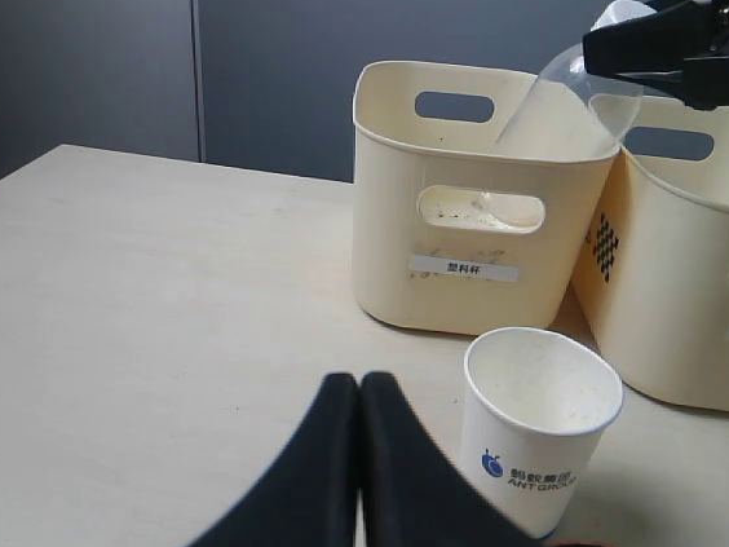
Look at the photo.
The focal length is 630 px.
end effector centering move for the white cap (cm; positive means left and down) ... -14.6, -7.3
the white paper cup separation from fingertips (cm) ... 26.3
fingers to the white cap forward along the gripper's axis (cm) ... 26.9
